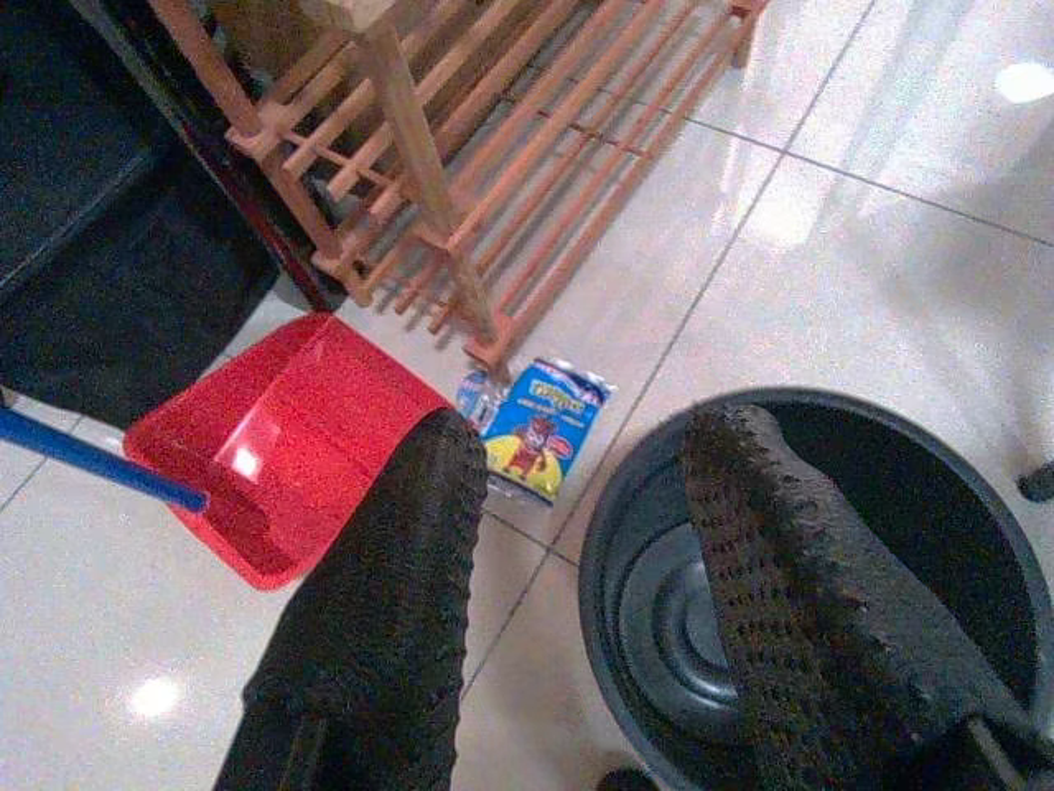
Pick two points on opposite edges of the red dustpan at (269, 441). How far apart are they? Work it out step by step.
True size ~ 28.0 cm
Opposite edges: (192, 531), (361, 335)
Size in pixels = sqrt((361 - 192)**2 + (531 - 335)**2) = 259 px
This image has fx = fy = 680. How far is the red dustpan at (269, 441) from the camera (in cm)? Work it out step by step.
Depth = focal length * true size / size in pixels = 680 * 28.0 / 259 = 73.5 cm
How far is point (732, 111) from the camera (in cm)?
87.1
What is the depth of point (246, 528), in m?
0.686
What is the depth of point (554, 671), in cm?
64.3
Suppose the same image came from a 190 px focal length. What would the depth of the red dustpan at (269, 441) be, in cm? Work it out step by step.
Depth = focal length * true size / size in pixels = 190 * 28.0 / 259 = 20.5 cm
